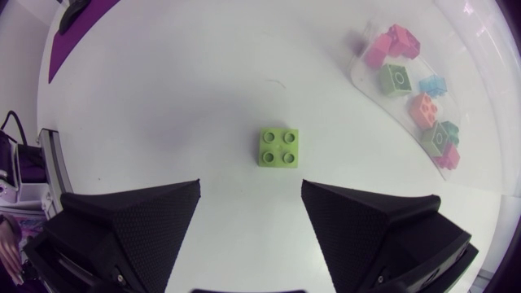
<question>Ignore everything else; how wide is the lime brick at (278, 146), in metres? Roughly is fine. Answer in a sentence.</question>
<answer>Edge to edge, the lime brick at (278, 146) spans 0.03 metres.</answer>
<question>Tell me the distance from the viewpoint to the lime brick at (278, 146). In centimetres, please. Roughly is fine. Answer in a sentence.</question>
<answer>Seen from the camera, the lime brick at (278, 146) lies at a depth of 15 centimetres.</answer>
